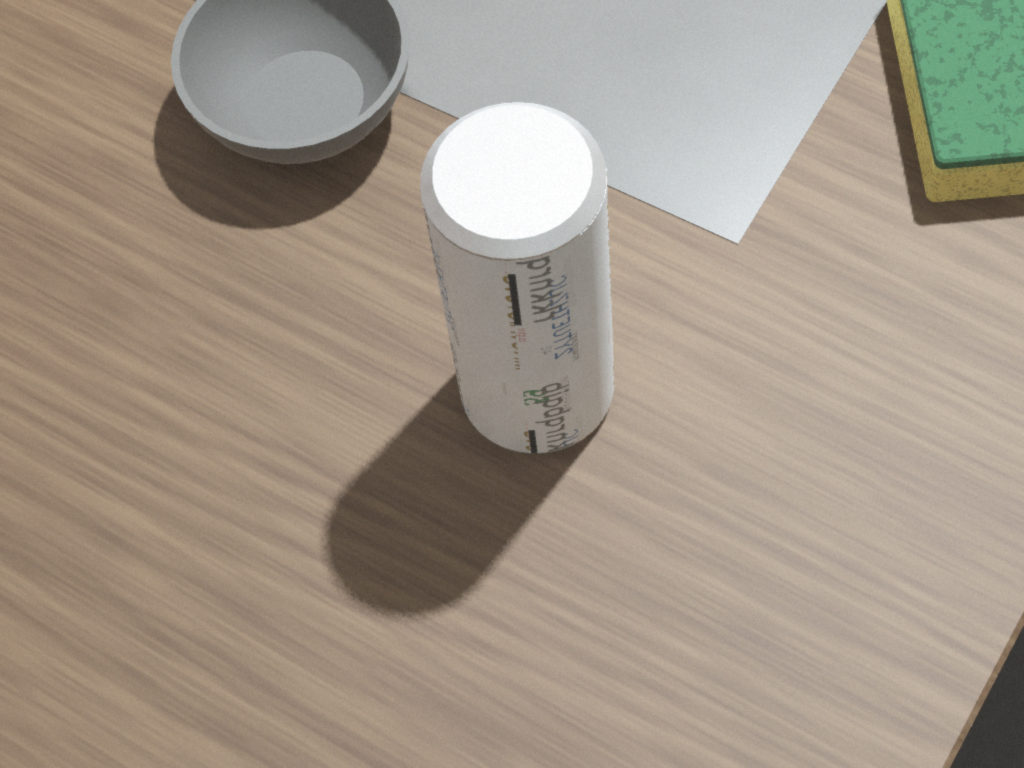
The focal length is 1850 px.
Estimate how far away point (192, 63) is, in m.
0.683
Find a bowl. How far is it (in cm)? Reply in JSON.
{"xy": [290, 73], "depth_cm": 70.4}
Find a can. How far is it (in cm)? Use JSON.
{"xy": [524, 272], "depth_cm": 51.9}
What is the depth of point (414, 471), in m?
0.628
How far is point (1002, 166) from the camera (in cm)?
64.5
